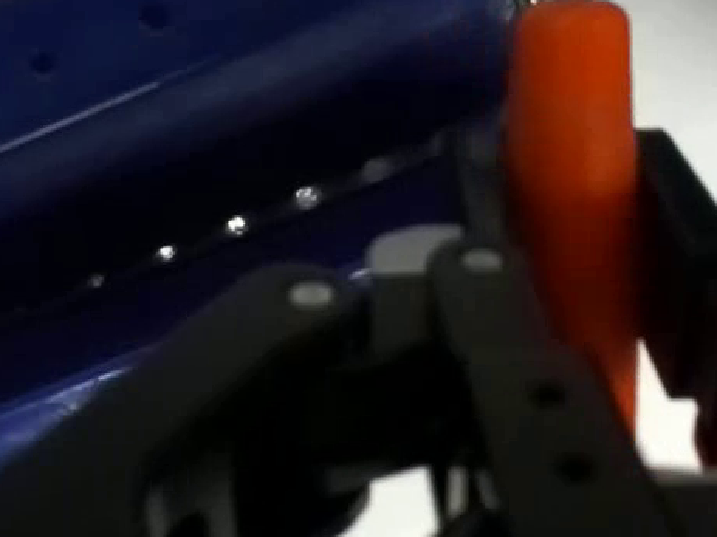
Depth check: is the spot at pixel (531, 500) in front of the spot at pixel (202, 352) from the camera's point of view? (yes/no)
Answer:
yes
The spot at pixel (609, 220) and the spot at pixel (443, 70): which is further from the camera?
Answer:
the spot at pixel (443, 70)
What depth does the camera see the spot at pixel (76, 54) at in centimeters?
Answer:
about 22.6 cm
